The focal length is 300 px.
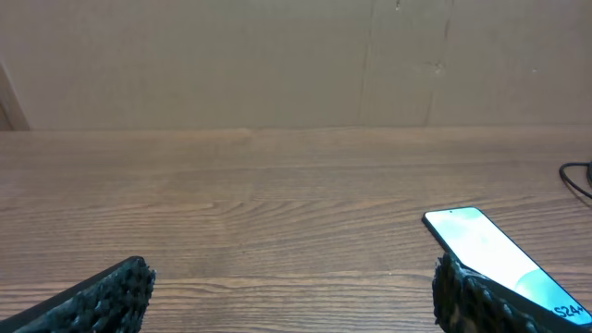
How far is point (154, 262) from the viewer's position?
0.312 m

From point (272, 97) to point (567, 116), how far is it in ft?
2.081

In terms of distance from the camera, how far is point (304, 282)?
292 mm

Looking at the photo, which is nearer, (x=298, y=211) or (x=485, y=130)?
(x=298, y=211)

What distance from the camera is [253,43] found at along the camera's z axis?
0.547 m

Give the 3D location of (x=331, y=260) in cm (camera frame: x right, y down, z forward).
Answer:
(3.7, 9.8, 31.6)

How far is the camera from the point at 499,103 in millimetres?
621

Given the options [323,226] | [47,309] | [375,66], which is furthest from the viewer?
[375,66]

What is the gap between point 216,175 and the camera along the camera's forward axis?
18.13 inches

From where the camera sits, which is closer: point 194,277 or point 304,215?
point 194,277

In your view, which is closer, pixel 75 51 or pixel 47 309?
pixel 47 309

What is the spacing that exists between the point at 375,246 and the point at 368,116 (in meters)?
0.354

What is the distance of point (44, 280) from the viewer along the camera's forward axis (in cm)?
29.2

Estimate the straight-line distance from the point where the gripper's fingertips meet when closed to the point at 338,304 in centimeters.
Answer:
20.2

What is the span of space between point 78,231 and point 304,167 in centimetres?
30.9

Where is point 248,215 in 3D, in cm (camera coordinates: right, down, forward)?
(-6.1, 6.0, 37.9)

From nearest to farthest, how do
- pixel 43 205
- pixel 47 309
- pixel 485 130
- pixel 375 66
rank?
pixel 47 309
pixel 43 205
pixel 375 66
pixel 485 130

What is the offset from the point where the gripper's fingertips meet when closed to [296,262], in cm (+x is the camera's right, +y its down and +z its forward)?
(0.1, 6.5, 21.8)

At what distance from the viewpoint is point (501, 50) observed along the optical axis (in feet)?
1.874

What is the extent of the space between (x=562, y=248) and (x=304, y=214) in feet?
0.959

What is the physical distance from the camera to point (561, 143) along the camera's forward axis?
1.850 feet

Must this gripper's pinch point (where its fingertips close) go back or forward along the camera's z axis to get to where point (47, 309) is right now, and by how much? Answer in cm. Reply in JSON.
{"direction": "back", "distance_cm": 3.3}

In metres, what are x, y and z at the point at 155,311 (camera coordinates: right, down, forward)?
(-0.125, 0.128, 0.264)

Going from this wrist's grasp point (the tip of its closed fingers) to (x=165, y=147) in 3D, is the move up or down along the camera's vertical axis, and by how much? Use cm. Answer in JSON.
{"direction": "up", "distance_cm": 6.9}

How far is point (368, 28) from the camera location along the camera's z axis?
54.3cm

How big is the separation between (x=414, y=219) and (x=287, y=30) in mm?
389

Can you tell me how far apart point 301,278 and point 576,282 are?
10.66 inches
